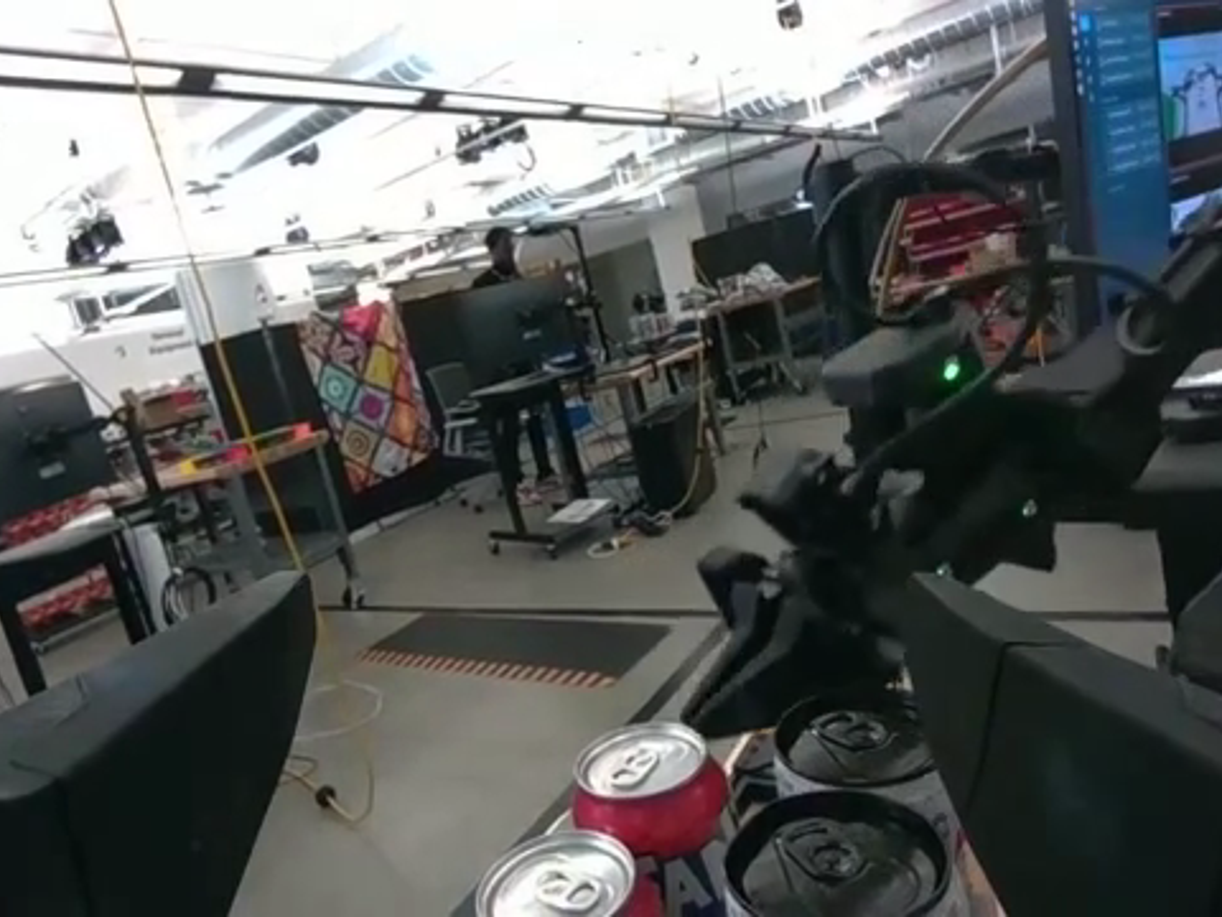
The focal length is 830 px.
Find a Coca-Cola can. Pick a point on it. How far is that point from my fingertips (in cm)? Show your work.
Where the fingertips would meet: at (600, 610), depth: about 11.0 cm
Coca-Cola can: at (650, 778), depth: about 31.7 cm
Ahead = object depth - fingertip depth = 31.7 - 11.0 = 20.7 cm
Right of the fingertips: about 3.9 cm
Down from the fingertips: about 10.1 cm
Distance = sqrt(ahead^2 + right^2 + down^2) = sqrt(20.7^2 + 3.9^2 + 10.1^2) = 23.4 cm
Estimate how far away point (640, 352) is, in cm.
515.7
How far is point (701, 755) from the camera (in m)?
0.325
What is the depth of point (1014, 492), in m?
0.400
